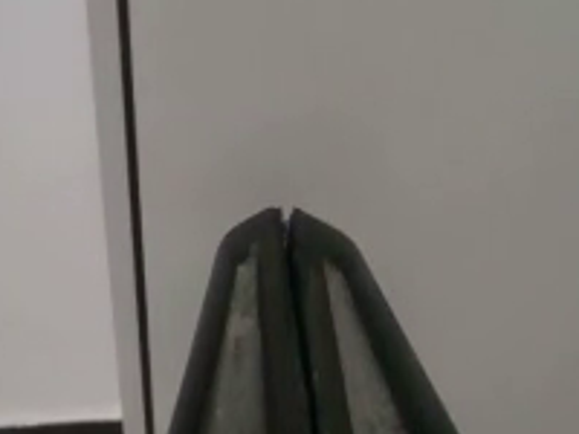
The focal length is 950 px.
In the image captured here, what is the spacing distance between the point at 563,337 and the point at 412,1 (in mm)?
152

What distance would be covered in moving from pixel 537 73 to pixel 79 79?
1.036 ft

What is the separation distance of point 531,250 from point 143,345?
0.137m

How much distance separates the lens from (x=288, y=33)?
269 millimetres

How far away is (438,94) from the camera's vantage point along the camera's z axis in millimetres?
290

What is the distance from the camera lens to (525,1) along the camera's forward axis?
0.917ft

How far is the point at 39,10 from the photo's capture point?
51.5cm

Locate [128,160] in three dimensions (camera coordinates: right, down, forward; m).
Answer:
(-0.048, -0.016, 0.279)

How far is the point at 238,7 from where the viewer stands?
10.29 inches

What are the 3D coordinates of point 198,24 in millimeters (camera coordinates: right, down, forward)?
(-26, -52, 261)

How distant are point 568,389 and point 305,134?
0.543ft

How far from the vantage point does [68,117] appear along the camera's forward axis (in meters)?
0.551

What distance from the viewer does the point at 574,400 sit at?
38.2 cm

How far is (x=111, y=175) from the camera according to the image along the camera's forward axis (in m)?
0.279

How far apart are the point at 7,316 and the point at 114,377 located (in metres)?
0.091

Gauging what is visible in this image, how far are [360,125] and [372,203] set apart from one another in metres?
0.029

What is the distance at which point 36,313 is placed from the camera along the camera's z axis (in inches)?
24.63

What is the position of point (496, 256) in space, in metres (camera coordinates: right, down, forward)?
(0.069, 0.014, 0.331)
